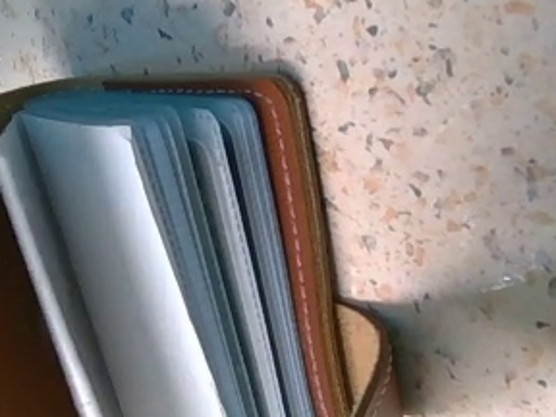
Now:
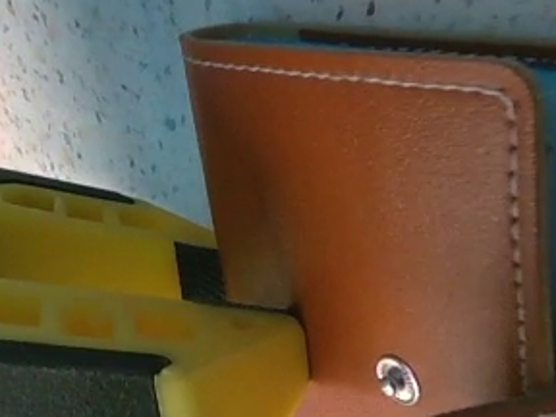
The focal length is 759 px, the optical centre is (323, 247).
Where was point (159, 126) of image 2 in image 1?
hidden
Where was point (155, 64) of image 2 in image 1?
hidden
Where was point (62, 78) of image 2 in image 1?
out of view
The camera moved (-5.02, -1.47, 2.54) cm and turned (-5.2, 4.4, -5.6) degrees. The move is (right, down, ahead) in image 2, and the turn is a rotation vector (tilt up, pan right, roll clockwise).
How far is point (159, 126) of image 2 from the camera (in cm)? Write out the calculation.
Same point in image 1: hidden, so can't triangulate
Estimated depth ~ 17.3 cm
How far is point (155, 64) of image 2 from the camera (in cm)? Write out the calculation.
Same point in image 1: hidden, so can't triangulate
Estimated depth ~ 16.5 cm
